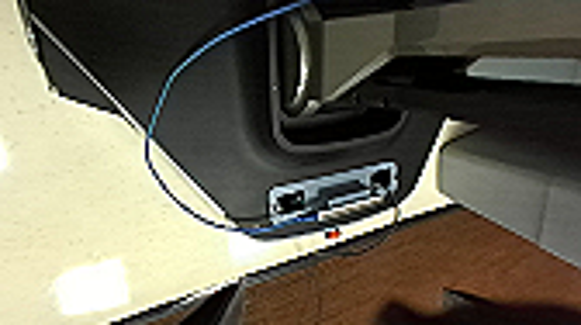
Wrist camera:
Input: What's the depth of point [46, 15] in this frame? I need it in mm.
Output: Maybe 304 mm.
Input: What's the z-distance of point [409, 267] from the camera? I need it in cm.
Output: Roughly 118.6 cm.
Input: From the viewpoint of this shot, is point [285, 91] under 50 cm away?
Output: Yes
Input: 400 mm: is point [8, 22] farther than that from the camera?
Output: Yes
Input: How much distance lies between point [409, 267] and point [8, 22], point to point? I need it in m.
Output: My estimate is 1.296 m.
